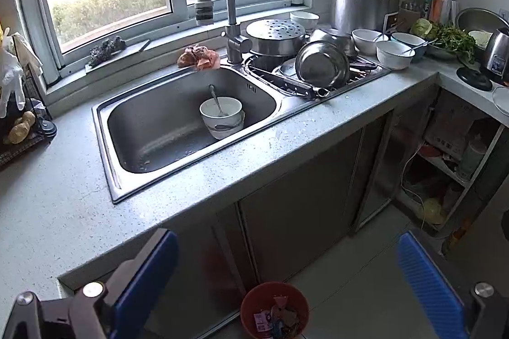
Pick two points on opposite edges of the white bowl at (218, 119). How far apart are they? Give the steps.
Actual span ≈ 12.2 cm
Opposite edges: (200, 114), (241, 109)
Apparent span = √((241 − 200)² + (114 − 109)²) = 41 px
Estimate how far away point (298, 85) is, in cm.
65.5
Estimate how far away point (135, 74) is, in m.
0.76
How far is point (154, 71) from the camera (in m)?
0.80
